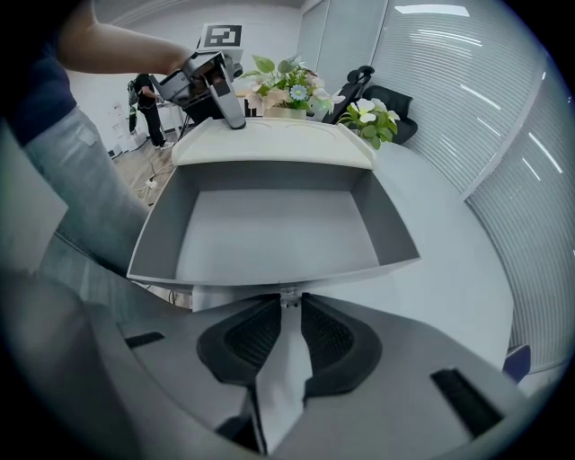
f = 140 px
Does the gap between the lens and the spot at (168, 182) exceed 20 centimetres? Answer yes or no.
No
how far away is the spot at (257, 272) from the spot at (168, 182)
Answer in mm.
134 millimetres
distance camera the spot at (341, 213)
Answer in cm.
18.9 centimetres
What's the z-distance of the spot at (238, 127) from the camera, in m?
0.170 metres
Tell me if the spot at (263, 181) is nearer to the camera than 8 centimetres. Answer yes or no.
No
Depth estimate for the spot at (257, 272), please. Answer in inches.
5.2 inches
